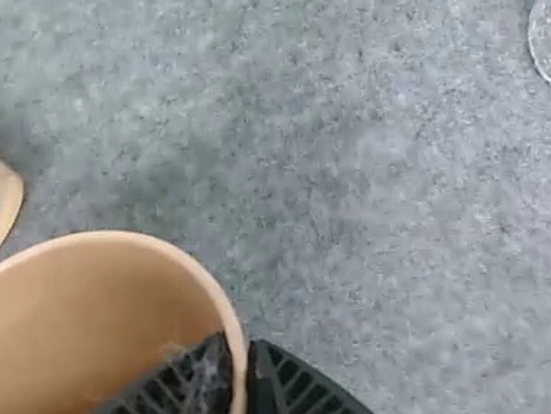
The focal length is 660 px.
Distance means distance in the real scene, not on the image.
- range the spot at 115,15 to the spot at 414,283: 16.2 centimeters
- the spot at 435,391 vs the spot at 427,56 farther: the spot at 427,56
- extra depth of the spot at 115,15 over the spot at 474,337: 4.5 centimeters
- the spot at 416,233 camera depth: 24.5 centimeters
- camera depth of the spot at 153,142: 25.7 centimeters
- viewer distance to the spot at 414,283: 23.9 centimeters
